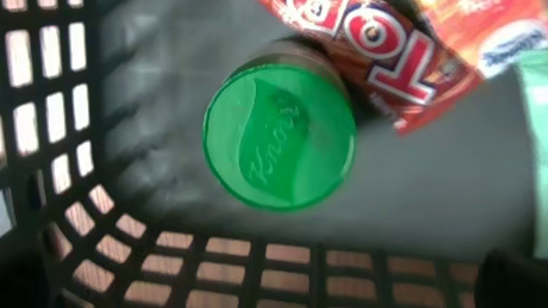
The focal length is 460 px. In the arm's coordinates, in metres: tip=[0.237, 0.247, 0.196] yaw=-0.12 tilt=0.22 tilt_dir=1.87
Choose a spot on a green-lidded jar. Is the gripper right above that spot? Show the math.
Green-lidded jar: at (277, 130)
Where the gripper would land: (272, 161)
Offset right in the picture ≈ 0.002 m
Offset up in the picture ≈ 0.010 m
Picture right, in the arm's axes = (cos(yaw), sin(yaw)) = (cos(-0.12), sin(-0.12)) = (0.993, -0.120)
Picture up, in the arm's axes = (-sin(yaw), cos(yaw)) = (0.120, 0.993)
Move = offset right × picture right + offset up × picture up = 0.002 × (0.993, -0.120) + 0.010 × (0.120, 0.993) = (0.003, 0.010) m
New position = tip + move = (0.237, 0.247) + (0.003, 0.010) = (0.240, 0.257) m
Length of the move = √(0.003² + 0.010²) = 0.010 m
Lined up (within 0.02 m)? 0.010 < 0.02, so yes
